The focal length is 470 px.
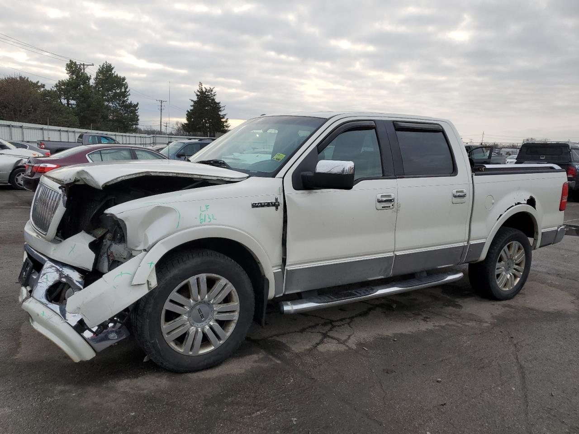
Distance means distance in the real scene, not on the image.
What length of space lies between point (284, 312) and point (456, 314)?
7.16 ft

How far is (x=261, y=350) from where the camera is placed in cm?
381

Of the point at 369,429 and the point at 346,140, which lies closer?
the point at 369,429

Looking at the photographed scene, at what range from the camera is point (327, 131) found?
3945 millimetres

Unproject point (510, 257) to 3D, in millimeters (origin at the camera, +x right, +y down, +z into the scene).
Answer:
(2495, 451, 5293)

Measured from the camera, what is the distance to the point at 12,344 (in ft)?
12.1

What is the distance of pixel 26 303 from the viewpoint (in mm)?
3109

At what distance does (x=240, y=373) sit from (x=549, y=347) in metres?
2.71

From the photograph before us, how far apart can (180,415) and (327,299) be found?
1.49 meters

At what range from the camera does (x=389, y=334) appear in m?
4.27

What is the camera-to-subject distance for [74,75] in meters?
72.4

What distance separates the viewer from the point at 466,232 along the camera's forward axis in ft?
15.7

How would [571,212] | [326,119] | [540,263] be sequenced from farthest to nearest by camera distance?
1. [571,212]
2. [540,263]
3. [326,119]

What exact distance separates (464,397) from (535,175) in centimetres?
319

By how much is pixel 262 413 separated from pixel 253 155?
6.91 feet

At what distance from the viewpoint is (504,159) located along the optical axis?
22266mm

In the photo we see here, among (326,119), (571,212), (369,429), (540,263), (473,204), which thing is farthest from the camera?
(571,212)

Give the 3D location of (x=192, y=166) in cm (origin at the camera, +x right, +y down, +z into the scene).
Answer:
(-73, -38, 353)

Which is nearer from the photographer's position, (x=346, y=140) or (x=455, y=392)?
(x=455, y=392)

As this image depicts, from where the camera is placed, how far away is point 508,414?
304 centimetres

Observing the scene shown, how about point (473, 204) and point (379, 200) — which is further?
point (473, 204)

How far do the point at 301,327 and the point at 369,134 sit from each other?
1874 mm

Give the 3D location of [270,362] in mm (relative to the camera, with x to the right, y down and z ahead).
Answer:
(-148, 1118, 3609)
